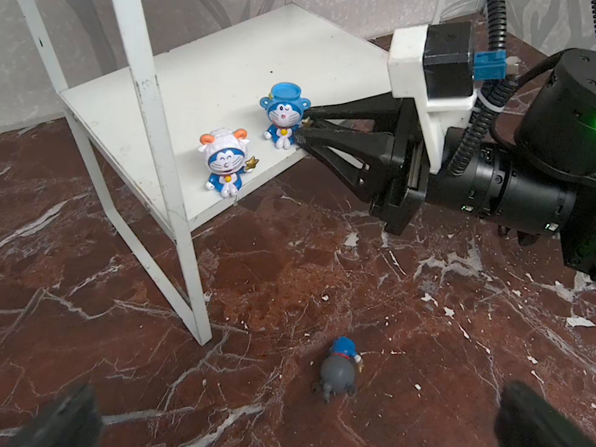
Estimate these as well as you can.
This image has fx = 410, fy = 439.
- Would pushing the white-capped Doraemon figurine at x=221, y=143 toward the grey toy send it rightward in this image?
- Yes.
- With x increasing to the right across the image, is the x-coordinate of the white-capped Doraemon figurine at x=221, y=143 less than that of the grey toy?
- Yes.
